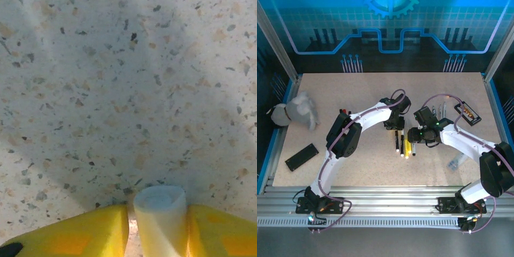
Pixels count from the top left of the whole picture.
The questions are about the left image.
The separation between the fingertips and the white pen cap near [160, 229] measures 1.1 cm.
